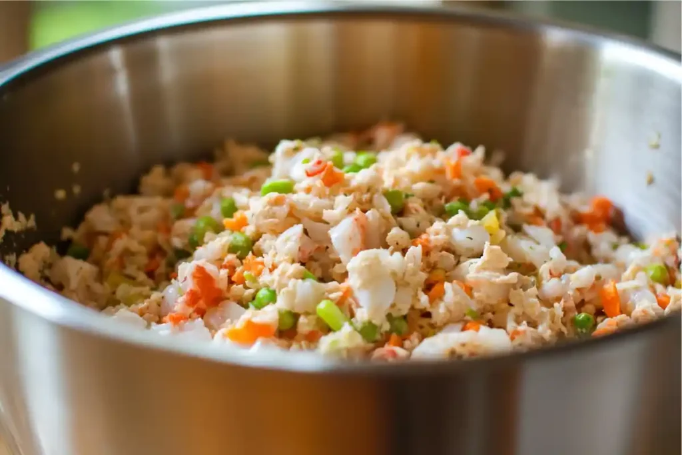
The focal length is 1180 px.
Operator: longest dimension the diced carrot at x=250, y=332
Answer in millimetres.
Robot: 15 millimeters
